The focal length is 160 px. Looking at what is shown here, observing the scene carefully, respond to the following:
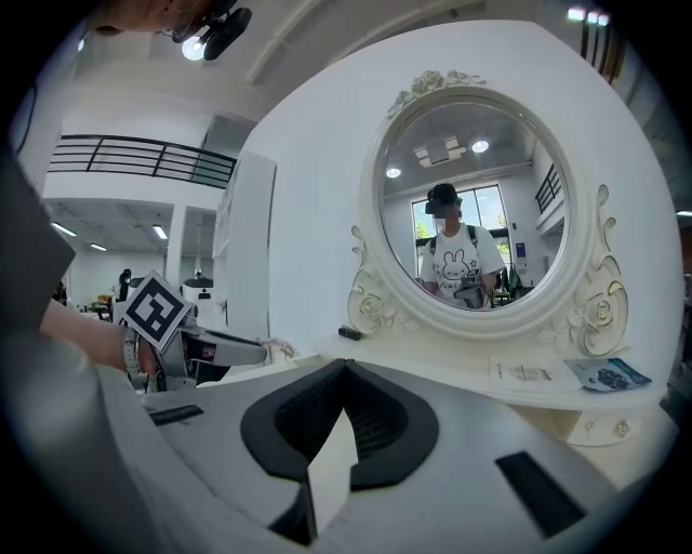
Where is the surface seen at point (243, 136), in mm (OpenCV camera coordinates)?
(-2610, -3565, 2999)

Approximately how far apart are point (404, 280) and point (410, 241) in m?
0.10

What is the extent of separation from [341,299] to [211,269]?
5187 mm

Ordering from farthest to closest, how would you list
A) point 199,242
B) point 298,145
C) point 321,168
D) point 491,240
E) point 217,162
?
1. point 199,242
2. point 217,162
3. point 298,145
4. point 321,168
5. point 491,240

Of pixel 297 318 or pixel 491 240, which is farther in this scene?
pixel 297 318

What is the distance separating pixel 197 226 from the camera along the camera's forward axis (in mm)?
2921

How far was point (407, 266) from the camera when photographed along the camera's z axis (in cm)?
37.9

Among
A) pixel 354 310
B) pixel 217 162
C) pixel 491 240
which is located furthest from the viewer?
pixel 217 162

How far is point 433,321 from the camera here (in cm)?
30.2

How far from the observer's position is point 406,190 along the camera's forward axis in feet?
1.27

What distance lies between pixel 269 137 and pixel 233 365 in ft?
6.31

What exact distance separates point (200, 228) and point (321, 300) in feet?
14.20

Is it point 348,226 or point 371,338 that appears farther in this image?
point 348,226

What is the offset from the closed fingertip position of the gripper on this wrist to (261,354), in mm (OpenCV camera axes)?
(-109, 54, 90)

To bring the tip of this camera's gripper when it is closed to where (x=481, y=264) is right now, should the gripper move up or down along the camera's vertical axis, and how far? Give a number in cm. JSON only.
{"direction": "up", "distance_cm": 7.7}

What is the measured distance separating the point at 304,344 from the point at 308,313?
0.504 ft

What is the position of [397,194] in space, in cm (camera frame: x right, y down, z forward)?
(13.8, -22.0, 40.0)

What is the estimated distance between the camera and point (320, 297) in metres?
0.59

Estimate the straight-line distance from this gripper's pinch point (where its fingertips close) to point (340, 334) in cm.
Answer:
37.2

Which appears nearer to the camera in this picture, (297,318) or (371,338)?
(371,338)

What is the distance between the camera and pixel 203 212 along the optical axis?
93.04 inches

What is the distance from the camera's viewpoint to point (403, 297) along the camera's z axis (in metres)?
0.35

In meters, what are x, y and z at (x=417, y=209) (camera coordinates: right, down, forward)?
(0.179, -0.166, 0.370)

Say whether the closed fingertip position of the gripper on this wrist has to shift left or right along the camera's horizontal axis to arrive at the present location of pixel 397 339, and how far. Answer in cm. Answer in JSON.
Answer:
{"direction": "right", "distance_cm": 13.1}

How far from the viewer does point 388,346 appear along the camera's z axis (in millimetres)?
378

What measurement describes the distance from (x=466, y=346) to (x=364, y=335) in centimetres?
24.7

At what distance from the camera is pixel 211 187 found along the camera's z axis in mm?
2315
